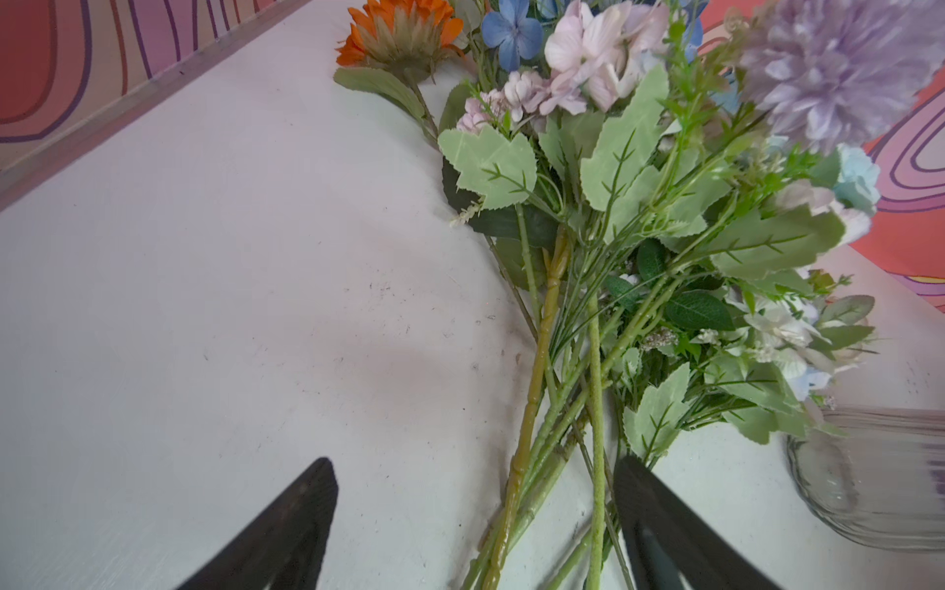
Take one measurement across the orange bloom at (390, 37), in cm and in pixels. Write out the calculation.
Real size ≈ 8.6 cm
Endpoints: (347, 37), (456, 37)
Apparent size = 456 − 347 = 109 px
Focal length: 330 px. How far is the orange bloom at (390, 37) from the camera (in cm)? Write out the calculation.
Depth = focal length × real size / apparent size = 330 × 8.6 / 109 = 26.0 cm
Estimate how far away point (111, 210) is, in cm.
19.8
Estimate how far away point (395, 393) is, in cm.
21.2
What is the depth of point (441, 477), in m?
0.204
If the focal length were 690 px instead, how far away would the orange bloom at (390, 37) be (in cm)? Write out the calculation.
Depth = focal length × real size / apparent size = 690 × 8.6 / 109 = 54.4 cm
